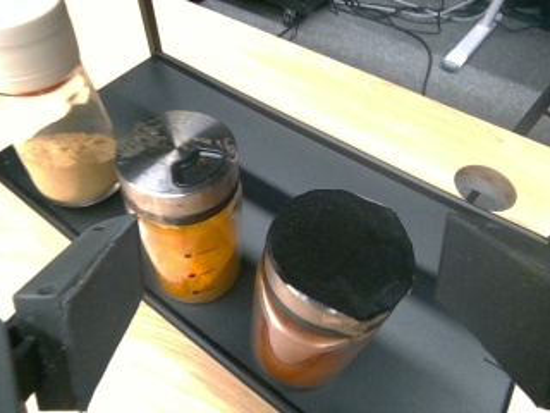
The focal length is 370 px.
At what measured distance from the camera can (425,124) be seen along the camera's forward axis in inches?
13.93

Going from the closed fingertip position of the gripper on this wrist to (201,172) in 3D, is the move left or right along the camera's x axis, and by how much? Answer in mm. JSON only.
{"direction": "left", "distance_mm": 32}

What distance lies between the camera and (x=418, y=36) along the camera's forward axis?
2.075 m

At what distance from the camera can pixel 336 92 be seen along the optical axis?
37.5cm

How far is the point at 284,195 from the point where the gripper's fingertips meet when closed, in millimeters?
166

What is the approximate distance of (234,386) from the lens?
0.206 meters

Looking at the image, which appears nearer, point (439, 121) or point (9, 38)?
point (9, 38)

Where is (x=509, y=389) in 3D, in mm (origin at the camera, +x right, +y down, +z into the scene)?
(125, 98, 206)

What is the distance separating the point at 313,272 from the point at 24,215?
24.2cm

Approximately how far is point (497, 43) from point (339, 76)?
211.7 centimetres

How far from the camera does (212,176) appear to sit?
15.0cm

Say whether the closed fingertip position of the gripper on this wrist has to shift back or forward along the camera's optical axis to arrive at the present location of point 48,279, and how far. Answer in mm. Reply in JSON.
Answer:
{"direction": "back", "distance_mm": 49}

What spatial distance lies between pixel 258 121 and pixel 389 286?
23.0 centimetres

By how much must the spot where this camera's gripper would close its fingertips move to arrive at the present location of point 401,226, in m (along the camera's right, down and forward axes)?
(0.043, 0.001, 0.026)

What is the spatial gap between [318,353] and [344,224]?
0.167 feet

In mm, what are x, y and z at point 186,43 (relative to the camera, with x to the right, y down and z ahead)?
(-99, -182, 412)

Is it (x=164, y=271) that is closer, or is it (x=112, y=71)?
(x=164, y=271)

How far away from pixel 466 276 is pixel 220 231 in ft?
0.352

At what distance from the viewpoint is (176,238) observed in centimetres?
16.2

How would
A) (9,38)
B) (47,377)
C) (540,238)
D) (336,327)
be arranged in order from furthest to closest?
(540,238)
(9,38)
(336,327)
(47,377)

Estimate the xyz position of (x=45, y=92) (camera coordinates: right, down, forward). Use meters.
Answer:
(-0.122, -0.061, 0.191)

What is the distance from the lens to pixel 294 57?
408 millimetres

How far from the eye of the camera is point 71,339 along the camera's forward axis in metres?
0.060

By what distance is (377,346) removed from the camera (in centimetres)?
21.6

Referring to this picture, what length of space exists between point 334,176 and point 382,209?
5.98 inches

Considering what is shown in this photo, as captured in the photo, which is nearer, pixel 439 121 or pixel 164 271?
pixel 164 271

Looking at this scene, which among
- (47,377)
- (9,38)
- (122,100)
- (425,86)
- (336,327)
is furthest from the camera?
(425,86)
